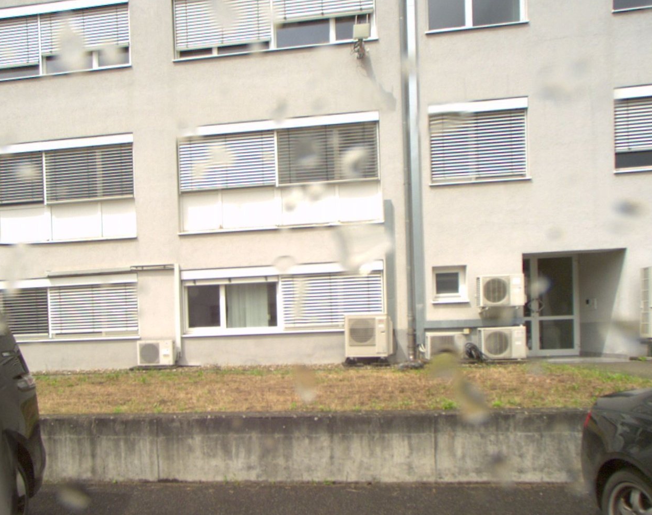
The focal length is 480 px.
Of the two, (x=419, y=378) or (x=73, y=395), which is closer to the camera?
(x=73, y=395)

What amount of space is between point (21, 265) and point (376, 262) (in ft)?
25.6

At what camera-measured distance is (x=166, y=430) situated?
4421 millimetres

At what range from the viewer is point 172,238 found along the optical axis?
1005 centimetres

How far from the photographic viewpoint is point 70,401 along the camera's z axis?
6384 millimetres

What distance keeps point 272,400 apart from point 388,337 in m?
3.78

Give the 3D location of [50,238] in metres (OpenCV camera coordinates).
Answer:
(-6.23, -0.49, 10.13)

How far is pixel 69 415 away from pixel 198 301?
8.14 meters

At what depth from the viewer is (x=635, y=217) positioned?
10.4 meters

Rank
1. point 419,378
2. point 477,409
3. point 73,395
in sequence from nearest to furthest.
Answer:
1. point 477,409
2. point 73,395
3. point 419,378

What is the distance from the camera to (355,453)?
170 inches

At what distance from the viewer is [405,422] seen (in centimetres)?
488

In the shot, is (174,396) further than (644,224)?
No

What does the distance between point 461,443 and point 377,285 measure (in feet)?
19.3

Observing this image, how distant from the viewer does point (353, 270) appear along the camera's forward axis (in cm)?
1011

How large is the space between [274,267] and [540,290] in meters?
6.20

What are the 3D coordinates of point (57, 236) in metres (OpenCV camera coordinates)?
(-6.08, -0.52, 10.16)

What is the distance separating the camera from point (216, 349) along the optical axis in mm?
9775

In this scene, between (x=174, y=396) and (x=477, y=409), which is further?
(x=174, y=396)

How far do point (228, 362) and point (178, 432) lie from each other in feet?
17.7

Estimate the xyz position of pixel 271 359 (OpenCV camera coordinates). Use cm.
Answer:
(-120, 214, 978)

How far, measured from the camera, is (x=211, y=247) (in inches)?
396

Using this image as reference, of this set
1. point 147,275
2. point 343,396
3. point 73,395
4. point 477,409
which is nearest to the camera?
point 477,409
